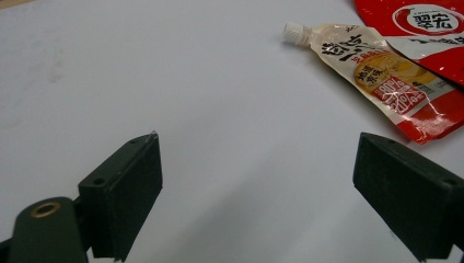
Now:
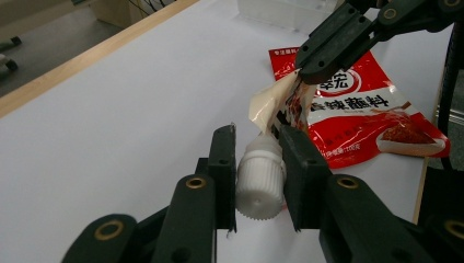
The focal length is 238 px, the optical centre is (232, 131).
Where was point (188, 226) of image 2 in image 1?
on the gripper
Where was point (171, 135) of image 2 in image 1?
[251, 28]
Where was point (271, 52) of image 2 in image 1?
out of view
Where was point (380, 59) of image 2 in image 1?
out of view
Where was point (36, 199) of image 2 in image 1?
[110, 49]
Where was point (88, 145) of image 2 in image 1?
[165, 20]
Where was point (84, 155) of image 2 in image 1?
[160, 26]
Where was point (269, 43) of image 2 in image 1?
out of view
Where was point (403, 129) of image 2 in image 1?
out of view
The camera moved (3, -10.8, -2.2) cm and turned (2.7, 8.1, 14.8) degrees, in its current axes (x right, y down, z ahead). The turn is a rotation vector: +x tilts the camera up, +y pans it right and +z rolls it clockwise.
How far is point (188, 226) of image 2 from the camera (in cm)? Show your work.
In image 1: it moves with the camera, so can't triangulate
Estimated depth ≈ 5.4 cm
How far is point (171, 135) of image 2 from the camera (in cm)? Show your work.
In image 1: (251, 28)
Lens distortion: small
Corrected for the turn = (251, 28) rotated by (-2.7, -8.1, -14.8) degrees = (192, 43)
Parallax in y = 43 - 135 = -92 px
Pixels from centre = 43 - 131 = -88 px
Depth = (focal length · move down - pixels from centre · move ahead) / parallax = (238 · (-10.8) - (-88) · (-2.2)) / (-92) = (-2570.4 - 193.6) / (-92) = -2764 / (-92) = 30.0 cm
